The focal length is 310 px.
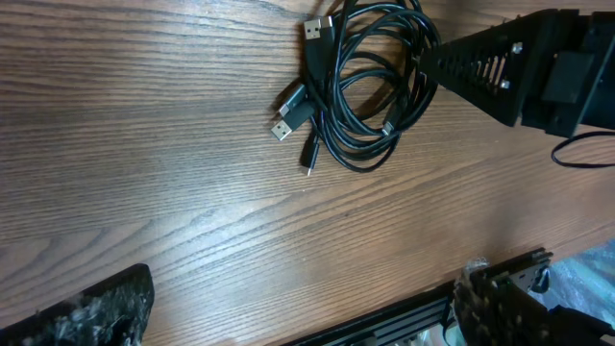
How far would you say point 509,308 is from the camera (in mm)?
72

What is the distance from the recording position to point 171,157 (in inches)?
9.21

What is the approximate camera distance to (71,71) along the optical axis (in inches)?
7.44

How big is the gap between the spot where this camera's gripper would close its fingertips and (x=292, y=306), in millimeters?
285

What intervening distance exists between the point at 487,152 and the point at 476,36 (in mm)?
222

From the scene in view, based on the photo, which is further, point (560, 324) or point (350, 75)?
point (350, 75)

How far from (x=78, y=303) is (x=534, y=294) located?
2.421 ft

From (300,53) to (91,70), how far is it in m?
0.14

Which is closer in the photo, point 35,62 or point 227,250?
point 35,62

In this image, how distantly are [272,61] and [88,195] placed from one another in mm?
165

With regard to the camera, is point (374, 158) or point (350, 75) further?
point (374, 158)

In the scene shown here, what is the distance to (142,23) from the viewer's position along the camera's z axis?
0.19 meters

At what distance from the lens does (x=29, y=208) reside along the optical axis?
0.21 metres

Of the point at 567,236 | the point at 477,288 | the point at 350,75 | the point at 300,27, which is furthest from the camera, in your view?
the point at 567,236

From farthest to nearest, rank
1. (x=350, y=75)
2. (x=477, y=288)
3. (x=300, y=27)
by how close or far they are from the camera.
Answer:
(x=350, y=75)
(x=300, y=27)
(x=477, y=288)

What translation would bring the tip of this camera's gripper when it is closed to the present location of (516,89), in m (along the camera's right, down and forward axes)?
(0.126, -0.084, 0.091)

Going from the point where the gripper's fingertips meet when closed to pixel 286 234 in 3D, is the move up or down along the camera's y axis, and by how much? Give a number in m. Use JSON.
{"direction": "down", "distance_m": 0.027}

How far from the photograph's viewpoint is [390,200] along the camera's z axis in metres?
0.35

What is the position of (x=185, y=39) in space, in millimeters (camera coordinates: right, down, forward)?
(-82, -89, 207)

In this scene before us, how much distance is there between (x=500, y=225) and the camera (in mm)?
470

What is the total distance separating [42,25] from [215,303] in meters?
0.26

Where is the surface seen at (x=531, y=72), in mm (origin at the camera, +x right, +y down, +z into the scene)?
(130, -59, 180)

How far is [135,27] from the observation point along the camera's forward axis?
0.19m

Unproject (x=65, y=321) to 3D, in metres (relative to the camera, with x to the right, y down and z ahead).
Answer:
(-0.049, 0.030, 0.062)

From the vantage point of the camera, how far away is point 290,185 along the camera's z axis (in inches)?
11.32

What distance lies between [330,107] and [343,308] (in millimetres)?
270

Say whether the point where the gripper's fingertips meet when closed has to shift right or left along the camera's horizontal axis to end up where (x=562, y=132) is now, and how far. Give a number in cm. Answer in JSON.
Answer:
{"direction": "right", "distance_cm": 14.6}
